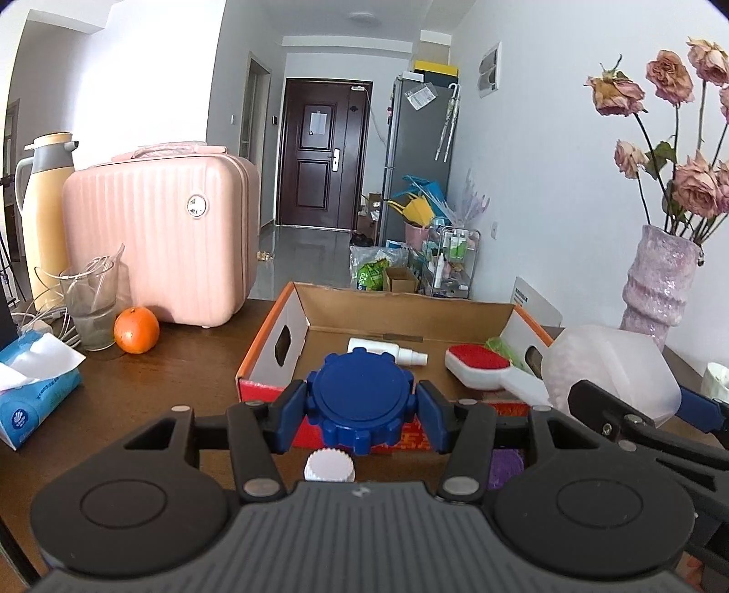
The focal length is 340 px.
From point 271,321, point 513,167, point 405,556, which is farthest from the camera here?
point 513,167

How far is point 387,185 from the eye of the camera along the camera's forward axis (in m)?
2.81

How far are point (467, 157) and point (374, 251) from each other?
1063 mm

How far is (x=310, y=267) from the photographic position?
315.8cm

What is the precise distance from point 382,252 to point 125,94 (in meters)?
2.70

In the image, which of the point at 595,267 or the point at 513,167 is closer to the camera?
the point at 595,267

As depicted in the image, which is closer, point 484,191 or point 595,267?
point 595,267

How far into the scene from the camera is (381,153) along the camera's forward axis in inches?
166.89

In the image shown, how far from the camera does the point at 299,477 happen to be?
0.820 feet

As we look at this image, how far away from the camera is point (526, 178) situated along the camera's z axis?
54.57 inches

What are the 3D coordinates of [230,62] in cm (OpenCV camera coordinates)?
(-112.7, -206.1, 220.6)

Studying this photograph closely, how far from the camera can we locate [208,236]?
381 millimetres

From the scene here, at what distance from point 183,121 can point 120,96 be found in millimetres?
788

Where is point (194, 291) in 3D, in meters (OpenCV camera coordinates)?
(-0.220, -0.017, 0.409)

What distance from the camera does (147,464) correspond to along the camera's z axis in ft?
0.19

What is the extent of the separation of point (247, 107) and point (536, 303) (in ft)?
11.21

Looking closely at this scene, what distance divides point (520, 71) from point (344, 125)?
10.464 feet

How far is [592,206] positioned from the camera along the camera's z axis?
898mm

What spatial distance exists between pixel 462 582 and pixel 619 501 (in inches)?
1.45

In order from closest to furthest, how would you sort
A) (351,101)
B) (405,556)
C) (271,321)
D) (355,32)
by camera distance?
(405,556) → (271,321) → (355,32) → (351,101)

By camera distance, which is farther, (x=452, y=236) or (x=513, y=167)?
(x=452, y=236)

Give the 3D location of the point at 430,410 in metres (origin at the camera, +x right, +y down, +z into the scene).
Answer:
(0.025, 0.038, 0.118)

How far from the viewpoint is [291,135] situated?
4.14m
